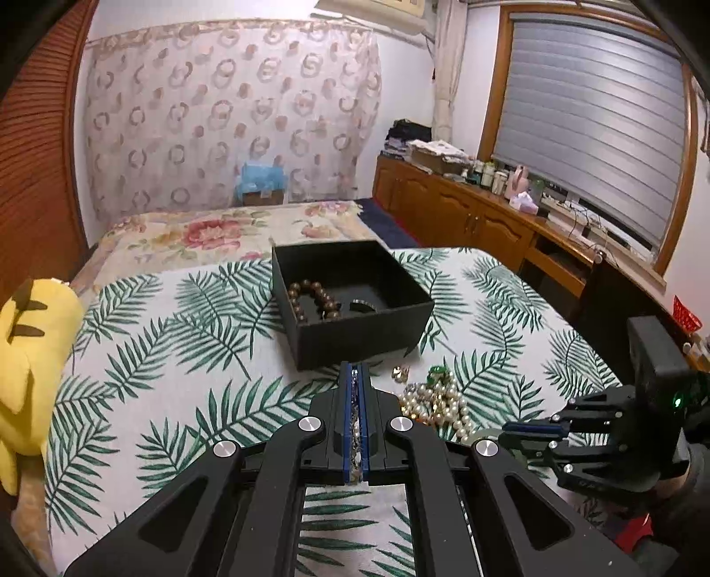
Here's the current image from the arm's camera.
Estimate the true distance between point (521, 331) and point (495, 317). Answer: Approx. 4.4cm.
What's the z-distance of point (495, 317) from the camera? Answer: Approx. 33.9cm.
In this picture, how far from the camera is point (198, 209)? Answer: Approx. 173.8cm.
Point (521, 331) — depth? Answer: Approx. 32.3cm.
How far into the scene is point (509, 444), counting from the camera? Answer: Approx. 17.6cm.
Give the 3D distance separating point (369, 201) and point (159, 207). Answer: Approx. 154.2cm.
